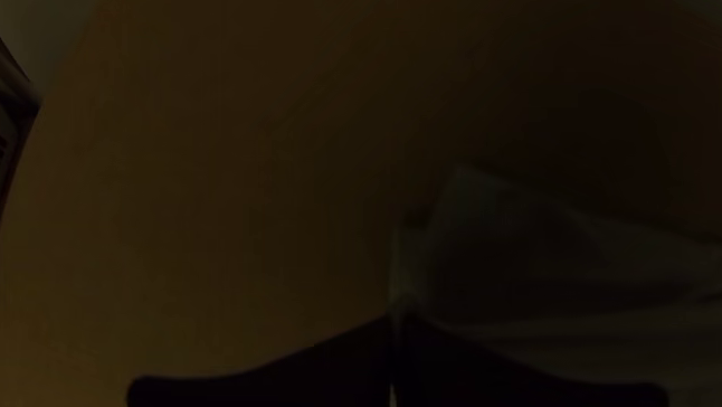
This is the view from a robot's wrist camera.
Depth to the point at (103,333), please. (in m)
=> Roughly 0.146 meters
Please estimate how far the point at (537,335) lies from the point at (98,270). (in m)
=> Roughly 0.197 meters
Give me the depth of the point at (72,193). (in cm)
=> Roughly 17.1 centimeters
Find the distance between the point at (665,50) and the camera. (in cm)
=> Roughly 19.9 centimeters
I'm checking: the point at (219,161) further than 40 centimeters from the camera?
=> No
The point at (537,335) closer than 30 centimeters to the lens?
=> Yes
